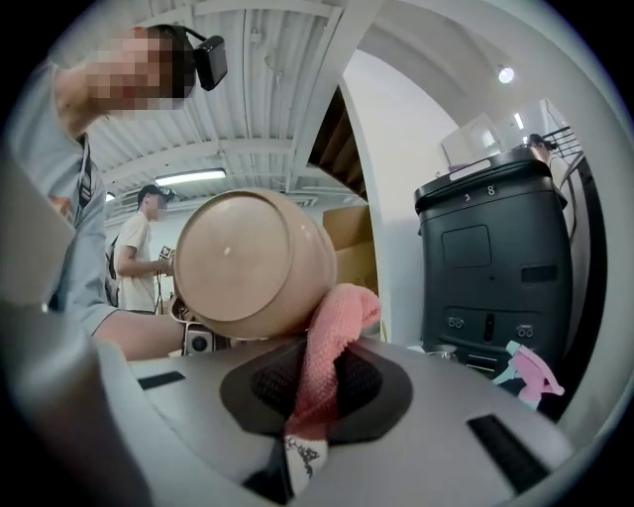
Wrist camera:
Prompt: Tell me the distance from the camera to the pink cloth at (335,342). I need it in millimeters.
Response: 84

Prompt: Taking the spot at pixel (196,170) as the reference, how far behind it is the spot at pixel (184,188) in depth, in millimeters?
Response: 771

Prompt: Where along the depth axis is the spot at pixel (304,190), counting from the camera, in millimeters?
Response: 3102

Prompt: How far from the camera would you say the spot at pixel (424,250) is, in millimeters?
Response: 534

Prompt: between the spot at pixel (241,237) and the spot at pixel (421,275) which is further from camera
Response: spot at pixel (421,275)

